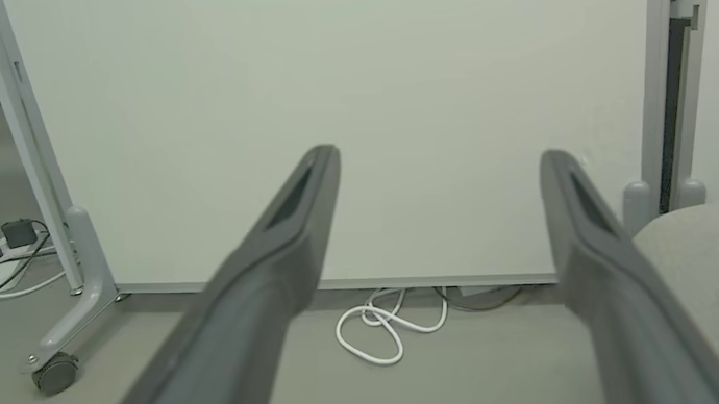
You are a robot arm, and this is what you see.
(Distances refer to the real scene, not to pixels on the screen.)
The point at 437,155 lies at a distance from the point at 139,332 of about 0.667m.
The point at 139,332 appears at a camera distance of 1.058m.
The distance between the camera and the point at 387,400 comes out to 0.800m.
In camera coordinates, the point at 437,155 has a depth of 0.793m.
